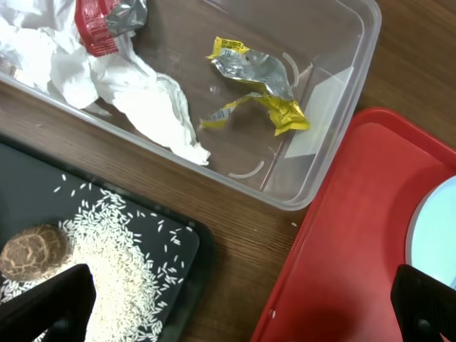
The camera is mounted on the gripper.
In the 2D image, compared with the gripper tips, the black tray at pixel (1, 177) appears higher.
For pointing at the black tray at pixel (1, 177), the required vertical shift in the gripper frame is down.
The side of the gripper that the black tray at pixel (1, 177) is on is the left.
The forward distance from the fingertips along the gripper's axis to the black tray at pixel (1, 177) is 16.0 centimetres.
